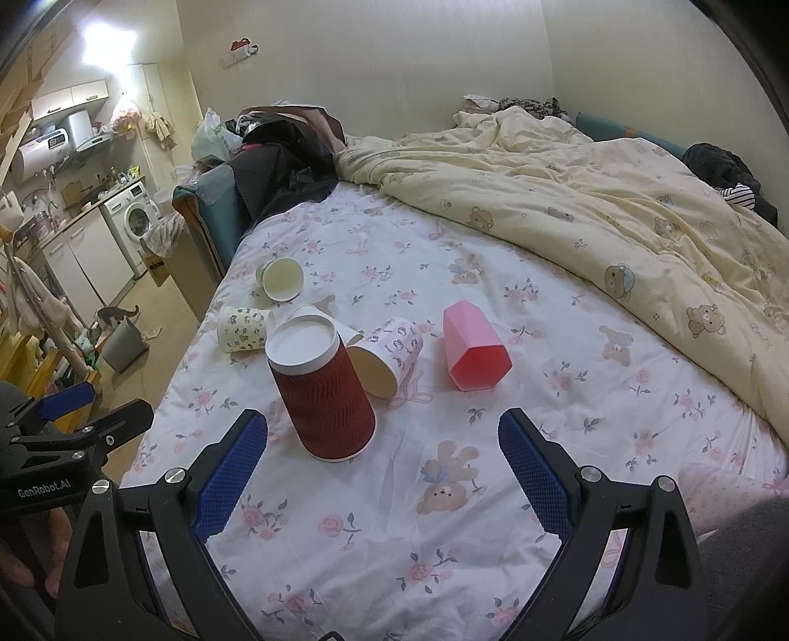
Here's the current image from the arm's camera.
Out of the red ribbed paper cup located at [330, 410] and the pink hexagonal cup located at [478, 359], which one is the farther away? The pink hexagonal cup
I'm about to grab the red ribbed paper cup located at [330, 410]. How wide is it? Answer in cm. 6.4 cm
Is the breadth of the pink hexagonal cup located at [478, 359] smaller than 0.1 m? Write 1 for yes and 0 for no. 1
